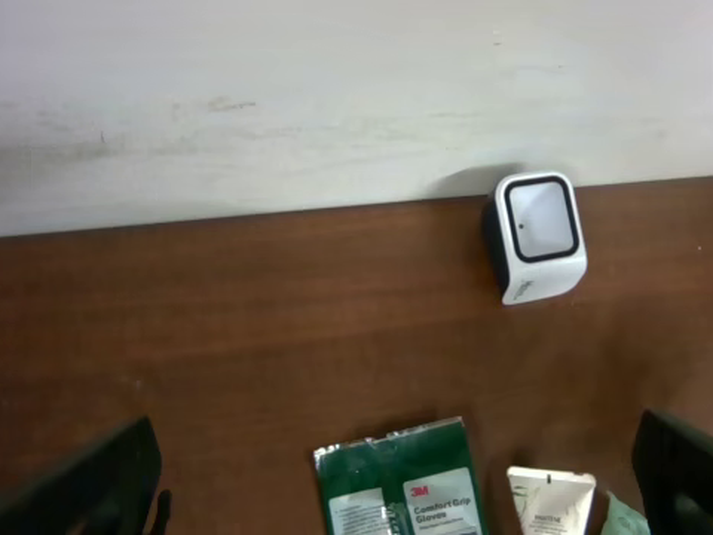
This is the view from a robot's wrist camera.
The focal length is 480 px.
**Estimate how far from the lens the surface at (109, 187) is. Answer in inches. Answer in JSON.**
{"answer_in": 19.1}

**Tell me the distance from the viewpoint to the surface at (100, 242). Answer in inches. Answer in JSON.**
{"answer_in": 21.3}

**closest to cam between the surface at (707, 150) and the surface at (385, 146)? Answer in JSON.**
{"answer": "surface at (385, 146)"}

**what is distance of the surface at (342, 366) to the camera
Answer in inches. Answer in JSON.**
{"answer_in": 19.5}

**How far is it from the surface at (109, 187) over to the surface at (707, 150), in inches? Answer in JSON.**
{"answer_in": 26.6}

